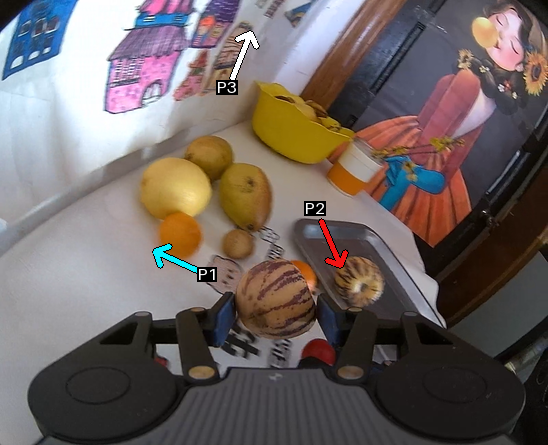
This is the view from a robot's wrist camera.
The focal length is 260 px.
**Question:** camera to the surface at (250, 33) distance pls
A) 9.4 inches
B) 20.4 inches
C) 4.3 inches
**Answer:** A) 9.4 inches

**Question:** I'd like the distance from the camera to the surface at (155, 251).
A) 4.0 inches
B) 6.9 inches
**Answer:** B) 6.9 inches

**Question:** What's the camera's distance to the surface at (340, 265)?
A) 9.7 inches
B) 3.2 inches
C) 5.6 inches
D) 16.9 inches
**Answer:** A) 9.7 inches

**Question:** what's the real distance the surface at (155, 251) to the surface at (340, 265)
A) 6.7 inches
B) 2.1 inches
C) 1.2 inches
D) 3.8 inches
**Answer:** A) 6.7 inches

